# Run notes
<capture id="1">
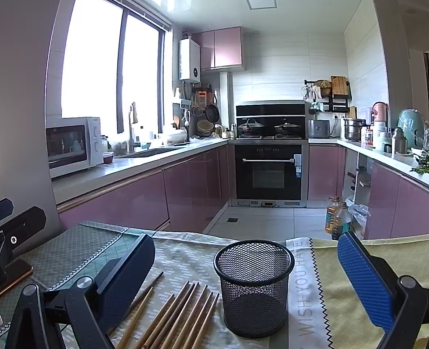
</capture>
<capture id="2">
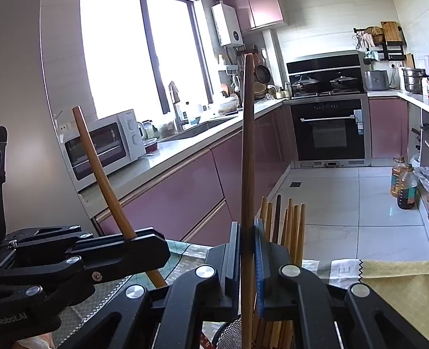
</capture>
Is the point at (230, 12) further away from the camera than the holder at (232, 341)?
Yes.
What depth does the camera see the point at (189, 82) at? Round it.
Around 2.1 m.
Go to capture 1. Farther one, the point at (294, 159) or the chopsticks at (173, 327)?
The point at (294, 159).
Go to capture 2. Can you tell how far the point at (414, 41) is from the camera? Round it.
Around 1.3 m.
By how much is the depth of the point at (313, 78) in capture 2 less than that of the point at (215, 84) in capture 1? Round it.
0.8 m.
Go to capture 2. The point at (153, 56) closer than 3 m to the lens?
Yes.
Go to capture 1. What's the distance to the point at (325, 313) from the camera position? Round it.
Around 0.2 m.
